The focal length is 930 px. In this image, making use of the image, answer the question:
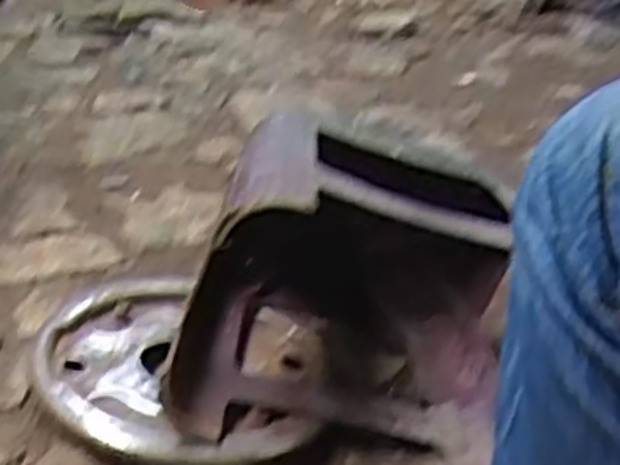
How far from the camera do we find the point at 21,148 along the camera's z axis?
123.8 cm

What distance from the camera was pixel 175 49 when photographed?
1.650 meters

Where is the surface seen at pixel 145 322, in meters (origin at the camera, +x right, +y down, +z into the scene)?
(-0.172, 0.094, 0.972)

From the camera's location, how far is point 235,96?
157.6 cm

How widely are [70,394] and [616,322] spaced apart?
514 millimetres

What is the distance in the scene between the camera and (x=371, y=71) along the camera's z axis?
1.740 metres

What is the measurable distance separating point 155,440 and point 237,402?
0.286ft

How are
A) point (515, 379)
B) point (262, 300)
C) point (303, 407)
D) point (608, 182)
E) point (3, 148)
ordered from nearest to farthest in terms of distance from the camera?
point (608, 182), point (515, 379), point (303, 407), point (262, 300), point (3, 148)

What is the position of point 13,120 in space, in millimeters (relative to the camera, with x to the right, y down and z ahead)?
(-418, -162, 1288)

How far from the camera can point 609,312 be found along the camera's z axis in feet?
1.503

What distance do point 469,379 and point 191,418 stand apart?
12.48 inches

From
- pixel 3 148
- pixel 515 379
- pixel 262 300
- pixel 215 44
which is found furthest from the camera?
pixel 215 44

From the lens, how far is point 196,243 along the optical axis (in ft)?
3.856

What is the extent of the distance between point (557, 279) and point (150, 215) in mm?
819

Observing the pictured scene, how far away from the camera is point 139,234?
46.23 inches

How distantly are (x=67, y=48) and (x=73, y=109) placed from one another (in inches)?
6.40

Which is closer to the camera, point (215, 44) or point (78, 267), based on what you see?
point (78, 267)

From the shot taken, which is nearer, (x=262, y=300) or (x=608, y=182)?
(x=608, y=182)

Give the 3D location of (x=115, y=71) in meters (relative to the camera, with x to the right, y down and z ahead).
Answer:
(-0.316, -0.264, 1.514)

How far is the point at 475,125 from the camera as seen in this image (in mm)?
1589

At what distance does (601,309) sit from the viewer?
18.14 inches

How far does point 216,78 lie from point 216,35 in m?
0.103

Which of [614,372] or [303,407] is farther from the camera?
[303,407]
